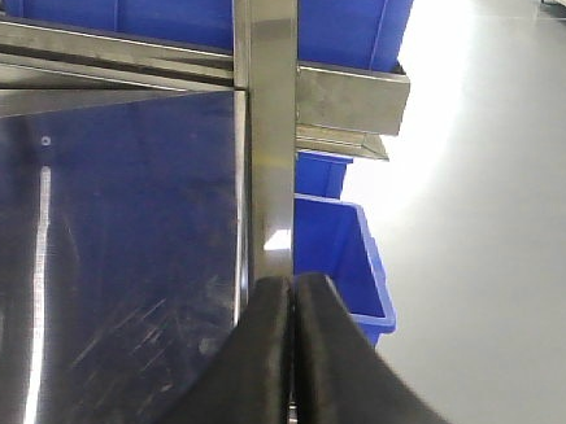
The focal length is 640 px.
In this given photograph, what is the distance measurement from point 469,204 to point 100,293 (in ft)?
6.130

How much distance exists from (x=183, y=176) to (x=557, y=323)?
1.368m

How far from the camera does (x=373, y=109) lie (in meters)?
0.733

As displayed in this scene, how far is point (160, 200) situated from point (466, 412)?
110.5 centimetres

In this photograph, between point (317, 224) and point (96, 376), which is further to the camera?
point (317, 224)

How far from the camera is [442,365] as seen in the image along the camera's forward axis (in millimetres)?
1487

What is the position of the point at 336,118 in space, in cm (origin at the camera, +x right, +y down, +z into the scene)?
(6.3, -10.9, 74.0)

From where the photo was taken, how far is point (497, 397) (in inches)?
55.25

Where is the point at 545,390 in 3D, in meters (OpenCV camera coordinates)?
(0.564, 0.382, 1.419)

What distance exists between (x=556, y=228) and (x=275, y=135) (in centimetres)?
154.1

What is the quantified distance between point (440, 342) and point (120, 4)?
114.4cm

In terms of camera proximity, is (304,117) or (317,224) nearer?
(304,117)

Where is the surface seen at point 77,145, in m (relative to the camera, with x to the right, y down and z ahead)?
(-0.172, -0.056, 0.540)

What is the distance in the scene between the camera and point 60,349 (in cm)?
33.2

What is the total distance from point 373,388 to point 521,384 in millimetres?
1488

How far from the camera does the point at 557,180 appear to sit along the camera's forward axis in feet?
7.314

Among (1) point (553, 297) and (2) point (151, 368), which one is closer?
(2) point (151, 368)

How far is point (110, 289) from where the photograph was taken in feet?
1.227

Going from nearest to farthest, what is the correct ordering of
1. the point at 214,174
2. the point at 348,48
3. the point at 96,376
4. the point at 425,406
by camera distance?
1. the point at 425,406
2. the point at 96,376
3. the point at 214,174
4. the point at 348,48

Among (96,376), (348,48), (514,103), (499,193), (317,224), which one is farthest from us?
(514,103)

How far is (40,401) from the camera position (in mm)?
303

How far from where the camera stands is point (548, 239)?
1.919 metres

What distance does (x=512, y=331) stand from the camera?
5.185 feet
